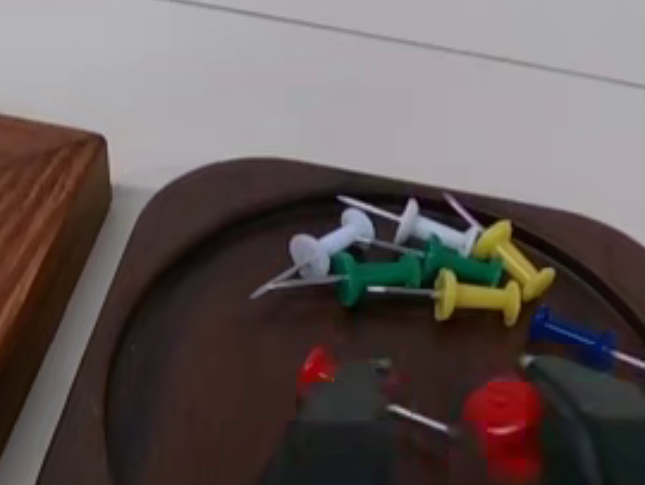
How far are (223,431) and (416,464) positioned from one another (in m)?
0.027

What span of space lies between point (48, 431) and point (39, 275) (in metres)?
0.023

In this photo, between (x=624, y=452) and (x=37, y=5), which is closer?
(x=624, y=452)

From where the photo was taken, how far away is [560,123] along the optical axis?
0.662ft

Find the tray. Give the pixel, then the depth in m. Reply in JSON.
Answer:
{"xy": [158, 452], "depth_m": 0.124}

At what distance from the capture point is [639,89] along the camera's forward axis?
21.4 centimetres

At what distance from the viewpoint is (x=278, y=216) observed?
0.524ft

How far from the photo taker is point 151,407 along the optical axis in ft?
0.423

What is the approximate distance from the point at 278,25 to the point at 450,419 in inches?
4.35

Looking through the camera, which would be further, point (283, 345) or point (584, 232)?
point (584, 232)

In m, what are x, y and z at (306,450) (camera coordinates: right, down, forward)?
(-0.001, 0.017, 0.075)

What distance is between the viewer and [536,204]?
0.600 feet

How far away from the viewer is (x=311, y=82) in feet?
0.655

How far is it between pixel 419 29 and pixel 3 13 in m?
0.090

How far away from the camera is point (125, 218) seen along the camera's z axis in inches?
6.46

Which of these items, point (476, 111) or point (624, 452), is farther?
point (476, 111)

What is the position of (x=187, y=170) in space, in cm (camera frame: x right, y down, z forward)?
(-2.5, -1.3, 17.6)

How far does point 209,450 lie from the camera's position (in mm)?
125
